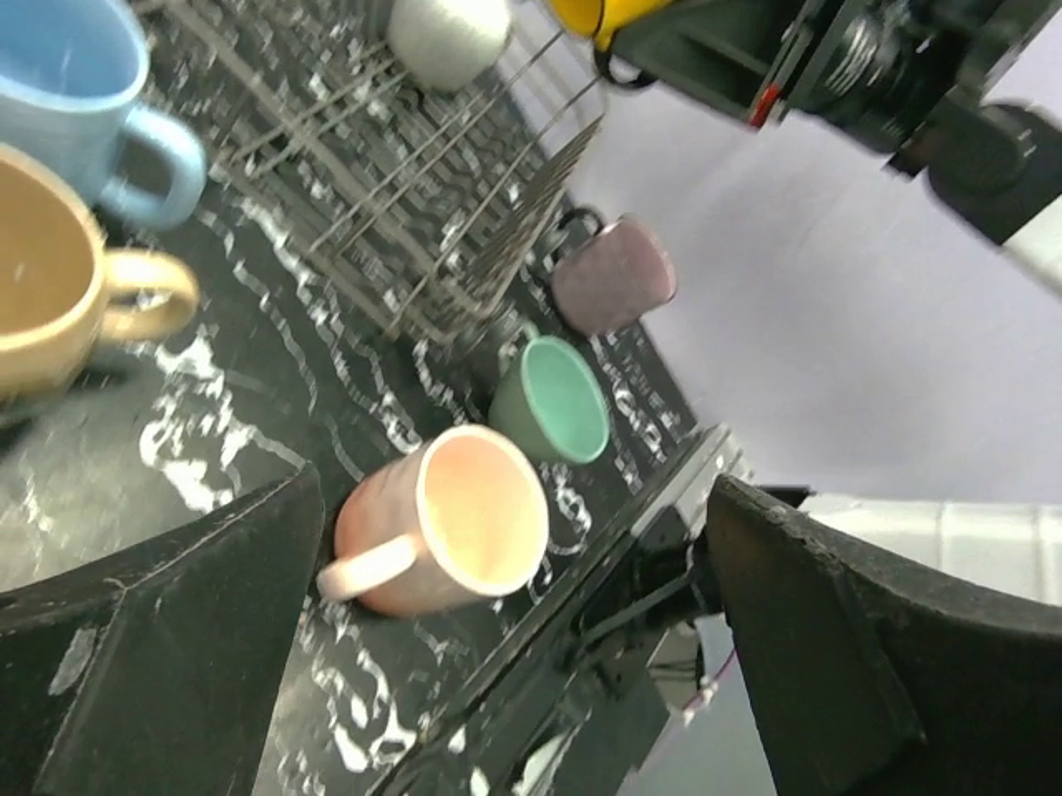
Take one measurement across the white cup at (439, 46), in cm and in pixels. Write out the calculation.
Physical size ≈ 10.0 cm
Opposite edges: (390, 46), (505, 46)
Apparent size = 505 - 390 = 115 px
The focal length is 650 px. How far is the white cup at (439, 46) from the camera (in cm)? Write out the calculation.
Distance = focal length × physical size / apparent size = 650 × 10.0 / 115 = 56.5 cm
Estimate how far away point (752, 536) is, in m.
0.119
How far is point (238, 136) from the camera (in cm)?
42.3
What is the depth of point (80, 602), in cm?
7.3
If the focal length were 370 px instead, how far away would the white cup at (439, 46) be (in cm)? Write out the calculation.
Distance = focal length × physical size / apparent size = 370 × 10.0 / 115 = 32.2 cm
